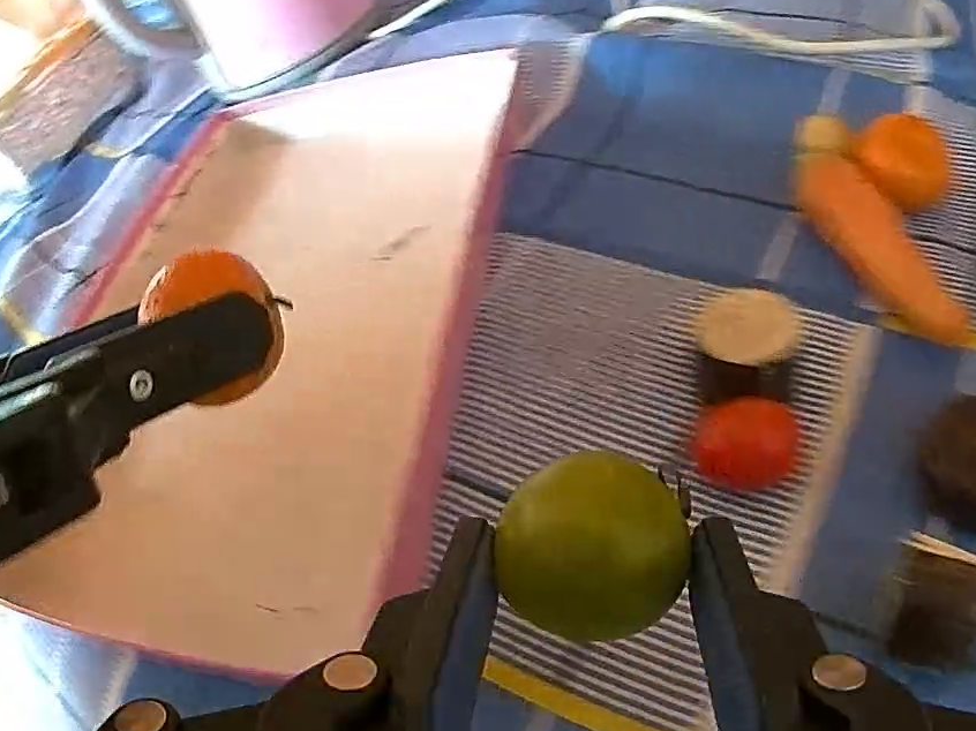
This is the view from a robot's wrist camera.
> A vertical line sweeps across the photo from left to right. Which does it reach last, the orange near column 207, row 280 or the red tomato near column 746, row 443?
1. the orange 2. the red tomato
2
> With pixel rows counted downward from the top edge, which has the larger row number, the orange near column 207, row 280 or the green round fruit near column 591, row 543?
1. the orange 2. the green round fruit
2
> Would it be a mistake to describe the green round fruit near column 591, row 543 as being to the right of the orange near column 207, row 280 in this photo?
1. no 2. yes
1
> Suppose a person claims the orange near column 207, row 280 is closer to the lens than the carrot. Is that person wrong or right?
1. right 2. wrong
1
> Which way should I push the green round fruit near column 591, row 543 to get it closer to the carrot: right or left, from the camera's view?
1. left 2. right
2
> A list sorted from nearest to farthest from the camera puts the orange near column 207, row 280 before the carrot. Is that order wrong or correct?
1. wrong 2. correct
2
